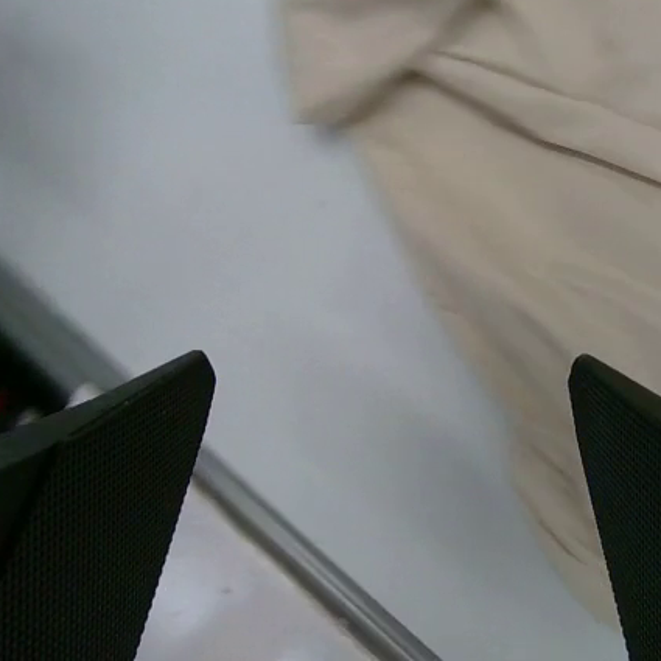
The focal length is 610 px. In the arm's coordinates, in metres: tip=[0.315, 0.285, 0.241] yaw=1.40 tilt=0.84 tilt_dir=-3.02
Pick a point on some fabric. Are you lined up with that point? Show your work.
Fabric: pixel (629, 128)
Where the gripper would land, going straight down: (521, 292)
Error right in the image ≈ 0.058 m
Error up in the image ≈ 0.093 m
Image right, in the arm's axes = (cos(yaw), sin(yaw)) = (cos(1.40), sin(1.40)) = (0.170, 0.985)
Image up, in the arm's axes = (-sin(yaw), cos(yaw)) = (-0.985, 0.170)
Move = error right × image right + error up × image up = 0.058 × (0.170, 0.985) + 0.093 × (-0.985, 0.170) = (-0.082, 0.073) m
New position = tip + move = (0.315, 0.285) + (-0.082, 0.073) = (0.233, 0.358) m
Length of the move = √((-0.082)² + 0.073²) = 0.110 m
Lined up (within 0.02 m)? 0.110 ≥ 0.02, so no
